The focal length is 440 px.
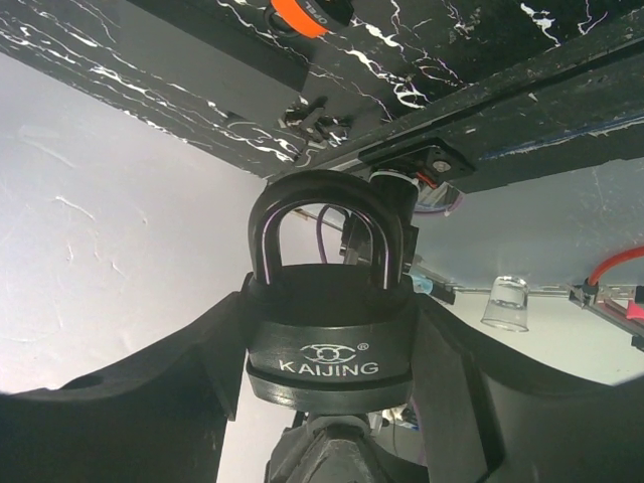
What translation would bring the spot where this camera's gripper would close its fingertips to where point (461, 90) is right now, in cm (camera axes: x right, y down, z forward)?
(11.5, -14.8, 21.6)

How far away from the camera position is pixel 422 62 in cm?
34.6

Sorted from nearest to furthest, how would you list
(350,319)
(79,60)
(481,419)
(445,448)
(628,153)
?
(481,419)
(445,448)
(350,319)
(628,153)
(79,60)

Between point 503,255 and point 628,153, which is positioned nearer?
point 628,153

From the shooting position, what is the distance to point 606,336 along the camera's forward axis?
984 millimetres

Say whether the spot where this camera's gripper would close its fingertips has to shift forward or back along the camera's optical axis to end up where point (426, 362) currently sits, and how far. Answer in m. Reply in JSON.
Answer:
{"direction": "back", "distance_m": 0.033}

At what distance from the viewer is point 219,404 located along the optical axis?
4.24 inches

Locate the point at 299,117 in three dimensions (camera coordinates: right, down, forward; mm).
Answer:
(-24, -136, 481)

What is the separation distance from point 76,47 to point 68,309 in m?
0.354

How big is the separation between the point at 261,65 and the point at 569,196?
35.6 centimetres

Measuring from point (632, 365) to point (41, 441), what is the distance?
47.08 inches

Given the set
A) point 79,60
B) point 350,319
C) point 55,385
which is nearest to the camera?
point 350,319

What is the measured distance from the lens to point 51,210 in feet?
2.057

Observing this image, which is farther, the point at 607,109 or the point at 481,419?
the point at 607,109

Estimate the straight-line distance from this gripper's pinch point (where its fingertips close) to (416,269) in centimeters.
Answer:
83.4

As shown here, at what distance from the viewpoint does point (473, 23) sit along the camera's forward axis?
0.965ft

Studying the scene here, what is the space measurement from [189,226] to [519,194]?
0.501 m

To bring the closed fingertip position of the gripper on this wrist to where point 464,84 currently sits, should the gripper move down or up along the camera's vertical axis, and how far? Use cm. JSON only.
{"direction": "up", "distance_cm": 15.0}

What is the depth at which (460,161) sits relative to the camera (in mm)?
468

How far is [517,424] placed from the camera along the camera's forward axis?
0.060 metres

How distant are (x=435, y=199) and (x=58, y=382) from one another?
0.583 metres

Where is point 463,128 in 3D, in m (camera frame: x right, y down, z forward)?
(0.138, -0.110, 0.421)

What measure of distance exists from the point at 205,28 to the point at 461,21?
0.675ft

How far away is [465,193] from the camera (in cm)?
55.1

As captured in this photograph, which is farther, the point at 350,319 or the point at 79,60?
the point at 79,60

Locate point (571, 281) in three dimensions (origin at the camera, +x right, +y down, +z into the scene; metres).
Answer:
(0.446, 0.071, 0.762)

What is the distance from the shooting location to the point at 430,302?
0.129 metres
